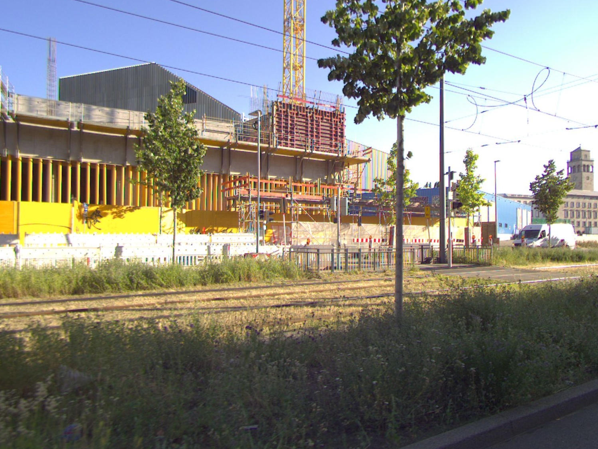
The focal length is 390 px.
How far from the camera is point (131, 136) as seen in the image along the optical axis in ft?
85.4

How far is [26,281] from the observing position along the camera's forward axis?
9.90 m

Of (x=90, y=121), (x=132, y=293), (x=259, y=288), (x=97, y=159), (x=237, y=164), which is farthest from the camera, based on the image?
(x=237, y=164)

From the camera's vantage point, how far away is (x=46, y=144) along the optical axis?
2377cm

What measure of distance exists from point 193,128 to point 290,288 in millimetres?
6956

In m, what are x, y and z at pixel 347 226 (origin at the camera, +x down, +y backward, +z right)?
(0.13, -31.68, 3.96)

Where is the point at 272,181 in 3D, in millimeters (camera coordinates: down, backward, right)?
(-3263, -31082, -2089)

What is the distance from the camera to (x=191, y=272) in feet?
38.6

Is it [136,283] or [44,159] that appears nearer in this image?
[136,283]

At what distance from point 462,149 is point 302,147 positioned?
14.8m

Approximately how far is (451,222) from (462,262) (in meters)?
20.7

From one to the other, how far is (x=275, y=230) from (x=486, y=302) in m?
23.7

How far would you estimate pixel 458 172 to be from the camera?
3406 centimetres

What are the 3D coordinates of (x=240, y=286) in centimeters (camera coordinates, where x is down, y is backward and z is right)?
(168, -1103, -165)

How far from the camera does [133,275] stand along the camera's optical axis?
10.9 meters

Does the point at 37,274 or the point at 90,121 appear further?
the point at 90,121

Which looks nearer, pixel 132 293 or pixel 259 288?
pixel 132 293

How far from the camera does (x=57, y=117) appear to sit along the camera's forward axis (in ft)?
73.7

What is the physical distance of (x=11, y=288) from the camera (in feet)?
31.9

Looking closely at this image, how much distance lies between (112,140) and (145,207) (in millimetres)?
5850

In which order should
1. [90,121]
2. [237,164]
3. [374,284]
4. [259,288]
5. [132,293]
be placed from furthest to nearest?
[237,164] → [90,121] → [374,284] → [259,288] → [132,293]

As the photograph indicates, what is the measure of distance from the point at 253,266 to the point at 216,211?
14.0 meters

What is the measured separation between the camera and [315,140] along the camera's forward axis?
3287 cm
